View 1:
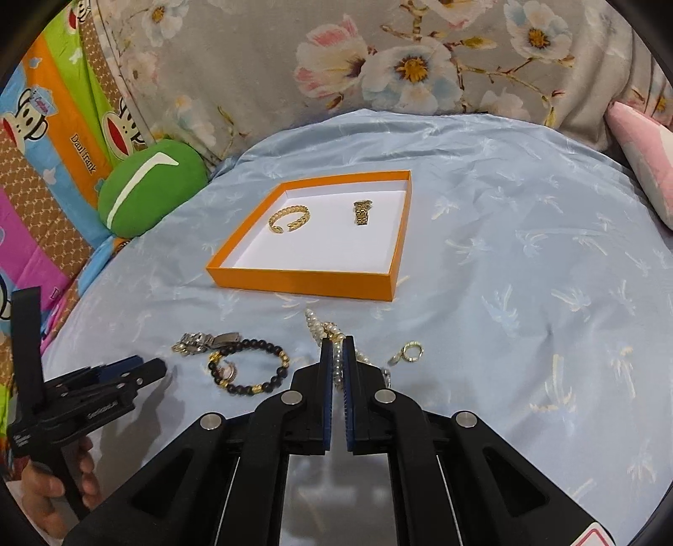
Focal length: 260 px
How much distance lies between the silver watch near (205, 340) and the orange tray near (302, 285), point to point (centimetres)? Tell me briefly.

I get 10.6cm.

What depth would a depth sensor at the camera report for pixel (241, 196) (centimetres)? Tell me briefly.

Approximately 49.3cm.

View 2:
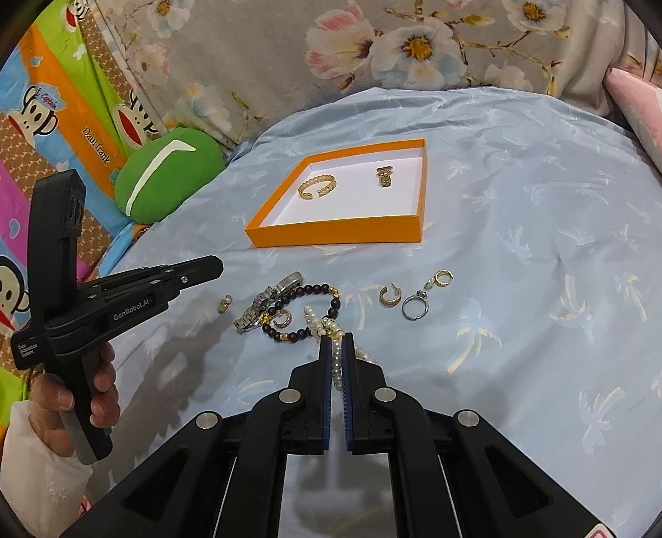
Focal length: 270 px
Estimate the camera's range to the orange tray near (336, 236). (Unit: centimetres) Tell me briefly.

Somewhere near 27.4cm.

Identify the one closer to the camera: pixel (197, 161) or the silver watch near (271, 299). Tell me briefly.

The silver watch near (271, 299) sits closer.

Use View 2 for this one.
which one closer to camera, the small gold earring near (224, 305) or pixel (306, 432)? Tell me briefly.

Pixel (306, 432) is nearer the lens.

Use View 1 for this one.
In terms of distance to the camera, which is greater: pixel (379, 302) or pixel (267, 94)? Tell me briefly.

Pixel (267, 94) is the more distant one.

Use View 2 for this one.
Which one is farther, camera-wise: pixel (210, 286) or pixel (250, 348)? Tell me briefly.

pixel (210, 286)

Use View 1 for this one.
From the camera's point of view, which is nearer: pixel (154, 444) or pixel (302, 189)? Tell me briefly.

That would be pixel (154, 444).

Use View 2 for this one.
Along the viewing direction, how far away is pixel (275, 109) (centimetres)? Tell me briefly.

Estimated at 61.6cm.

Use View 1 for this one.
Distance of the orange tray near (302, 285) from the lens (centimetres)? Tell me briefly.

Approximately 23.3cm.

